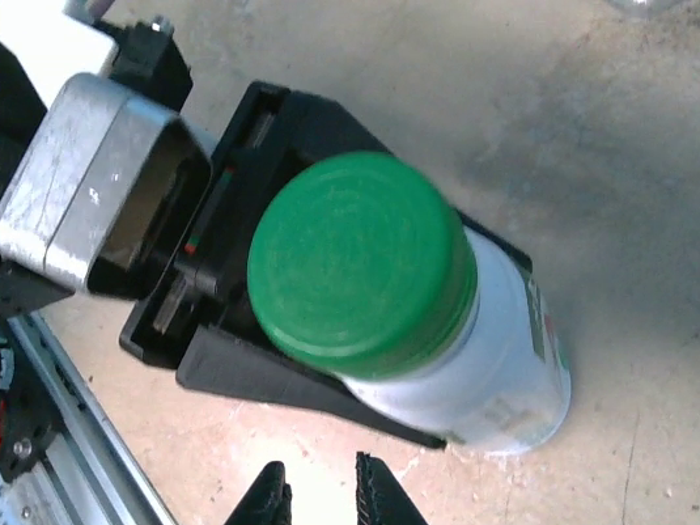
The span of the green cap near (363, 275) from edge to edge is 4cm.
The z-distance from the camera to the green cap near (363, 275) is 9cm.
